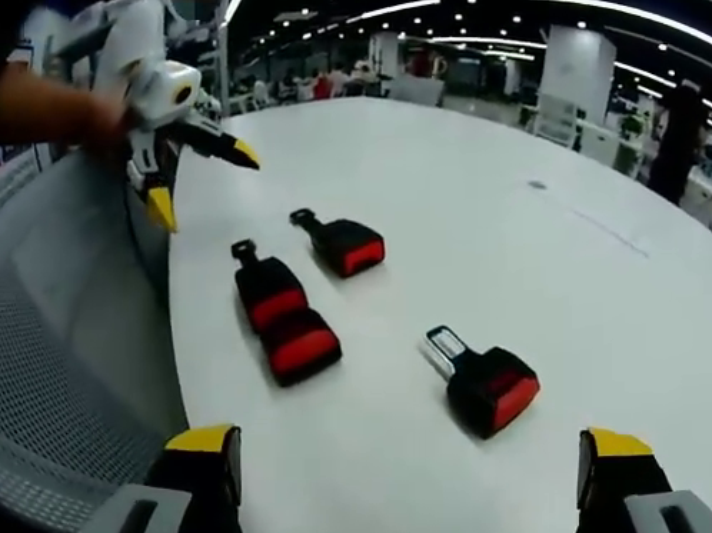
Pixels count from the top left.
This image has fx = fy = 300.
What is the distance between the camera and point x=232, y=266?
The distance from the camera to point x=232, y=266 is 32.5 centimetres.
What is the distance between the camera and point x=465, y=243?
The distance from the camera to point x=465, y=243 is 34.2 centimetres.
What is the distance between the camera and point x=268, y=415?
The distance from the camera to point x=268, y=415 is 18.5 centimetres.
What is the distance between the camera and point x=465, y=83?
The distance from the camera to point x=465, y=83 is 496.4 centimetres.
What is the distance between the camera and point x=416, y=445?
The distance from the camera to point x=416, y=445 is 16.5 centimetres.
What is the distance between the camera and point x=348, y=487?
The distance from the camera to point x=348, y=487 is 14.4 centimetres.
